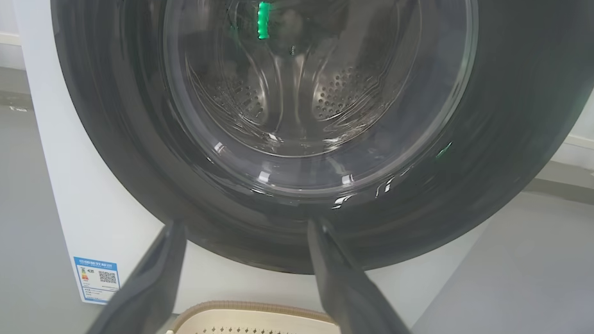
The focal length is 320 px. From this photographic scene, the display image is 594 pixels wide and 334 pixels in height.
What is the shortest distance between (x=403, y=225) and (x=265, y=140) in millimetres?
188

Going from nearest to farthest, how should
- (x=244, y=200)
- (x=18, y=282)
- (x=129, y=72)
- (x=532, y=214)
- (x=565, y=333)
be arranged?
(x=129, y=72) < (x=244, y=200) < (x=18, y=282) < (x=565, y=333) < (x=532, y=214)

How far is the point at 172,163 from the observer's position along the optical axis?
1.103 feet

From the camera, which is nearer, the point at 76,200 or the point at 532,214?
the point at 76,200

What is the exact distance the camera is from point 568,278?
2.847 feet

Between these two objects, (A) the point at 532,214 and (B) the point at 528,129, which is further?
(A) the point at 532,214

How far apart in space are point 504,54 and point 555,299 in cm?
77.1

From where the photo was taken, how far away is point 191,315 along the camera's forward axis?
0.40 m

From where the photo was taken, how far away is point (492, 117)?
31.7 centimetres

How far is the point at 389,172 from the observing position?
1.227 feet

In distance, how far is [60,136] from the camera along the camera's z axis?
32.4 cm

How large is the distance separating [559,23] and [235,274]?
45.4 cm

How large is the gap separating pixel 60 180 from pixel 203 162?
186mm

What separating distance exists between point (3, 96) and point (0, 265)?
0.69 meters

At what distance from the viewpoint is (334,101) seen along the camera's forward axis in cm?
37.8

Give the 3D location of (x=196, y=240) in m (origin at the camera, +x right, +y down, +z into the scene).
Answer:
(-0.123, 0.091, 0.376)

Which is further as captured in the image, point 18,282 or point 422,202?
point 18,282

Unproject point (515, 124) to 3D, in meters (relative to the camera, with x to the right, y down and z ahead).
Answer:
(0.200, -0.039, 0.315)

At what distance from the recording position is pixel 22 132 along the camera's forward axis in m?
0.86

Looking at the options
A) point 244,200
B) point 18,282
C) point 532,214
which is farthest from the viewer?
point 532,214

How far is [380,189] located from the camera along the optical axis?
0.38 meters

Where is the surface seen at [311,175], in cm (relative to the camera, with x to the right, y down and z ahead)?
(1.7, 1.1, 40.2)

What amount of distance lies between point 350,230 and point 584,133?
142.2cm
